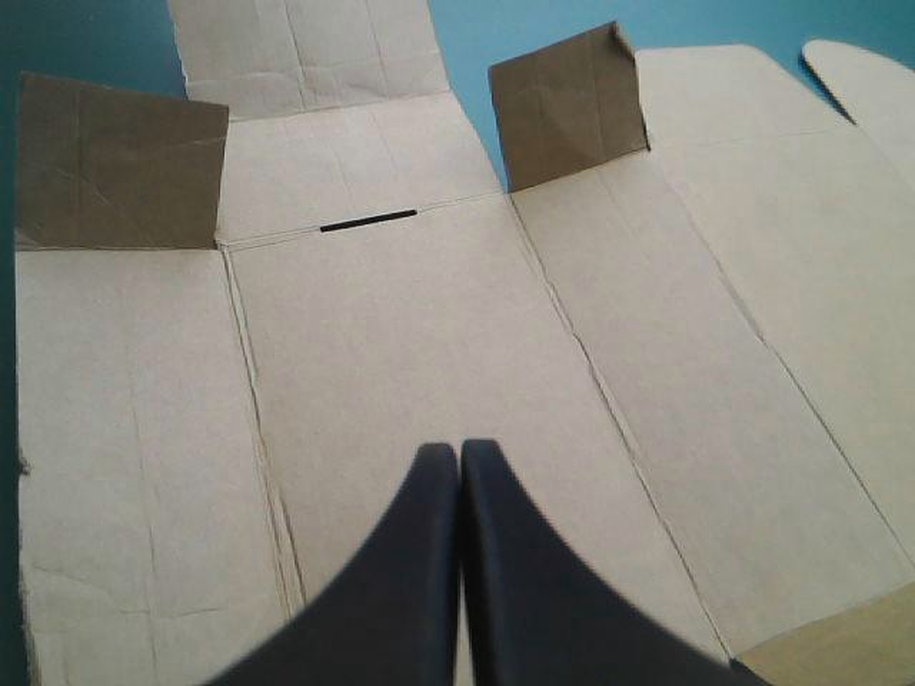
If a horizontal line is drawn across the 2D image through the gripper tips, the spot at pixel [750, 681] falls below it.
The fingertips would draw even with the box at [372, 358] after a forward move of 24.2 centimeters.
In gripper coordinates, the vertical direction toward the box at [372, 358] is down.
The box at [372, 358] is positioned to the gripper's left.
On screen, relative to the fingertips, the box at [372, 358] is higher.
